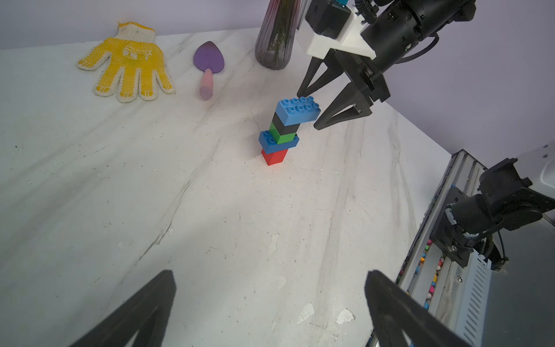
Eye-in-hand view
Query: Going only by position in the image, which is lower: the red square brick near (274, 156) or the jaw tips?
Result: In the image, the jaw tips appear lower than the red square brick near (274, 156).
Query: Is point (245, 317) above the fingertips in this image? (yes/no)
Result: No.
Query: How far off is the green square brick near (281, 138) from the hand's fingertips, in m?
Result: That's about 0.240 metres.
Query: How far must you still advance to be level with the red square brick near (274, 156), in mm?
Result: 261 millimetres.
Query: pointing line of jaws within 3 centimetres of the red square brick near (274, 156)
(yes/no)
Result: No.
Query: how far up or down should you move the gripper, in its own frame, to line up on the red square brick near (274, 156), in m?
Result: Shift 0.049 metres down.
